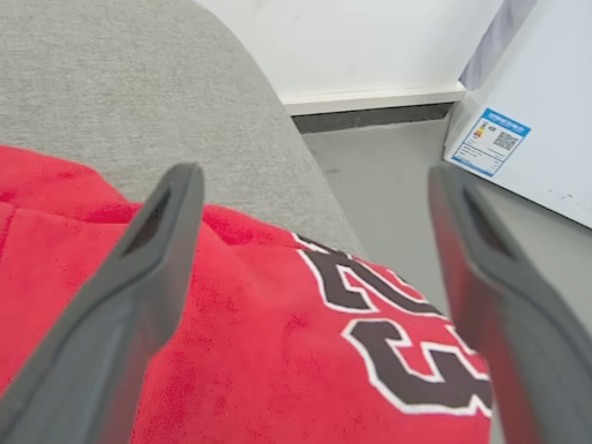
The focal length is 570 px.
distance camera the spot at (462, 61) Around 34.4 inches.
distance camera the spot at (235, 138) Around 12.1 inches.
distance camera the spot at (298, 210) Around 11.4 inches.
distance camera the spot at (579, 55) Around 28.1 inches.
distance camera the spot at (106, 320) Around 2.9 inches.
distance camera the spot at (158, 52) Around 13.1 inches.
